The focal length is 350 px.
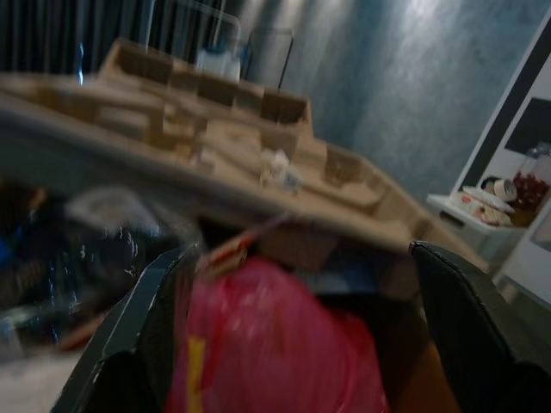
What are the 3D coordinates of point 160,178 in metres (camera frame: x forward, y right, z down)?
(0.220, -0.072, -0.015)

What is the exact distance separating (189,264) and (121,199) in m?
0.138

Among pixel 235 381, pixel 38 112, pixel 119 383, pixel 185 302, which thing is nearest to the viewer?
pixel 119 383

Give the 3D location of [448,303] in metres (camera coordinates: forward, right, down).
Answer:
(0.086, 0.043, 0.025)

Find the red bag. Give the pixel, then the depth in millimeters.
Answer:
[275,345], 148 millimeters

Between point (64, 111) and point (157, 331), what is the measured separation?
0.245 m

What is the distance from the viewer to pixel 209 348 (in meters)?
0.141

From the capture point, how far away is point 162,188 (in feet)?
0.728

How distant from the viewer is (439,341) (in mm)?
91

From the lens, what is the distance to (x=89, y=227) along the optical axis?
20.8cm

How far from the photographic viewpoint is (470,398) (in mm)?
76

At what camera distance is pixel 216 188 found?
0.719 ft

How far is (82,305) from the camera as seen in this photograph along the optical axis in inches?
7.22

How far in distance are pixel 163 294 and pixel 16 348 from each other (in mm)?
126

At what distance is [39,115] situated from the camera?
0.697ft

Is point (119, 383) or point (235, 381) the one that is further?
point (235, 381)

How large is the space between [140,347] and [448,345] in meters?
0.072

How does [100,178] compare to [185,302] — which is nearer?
[185,302]
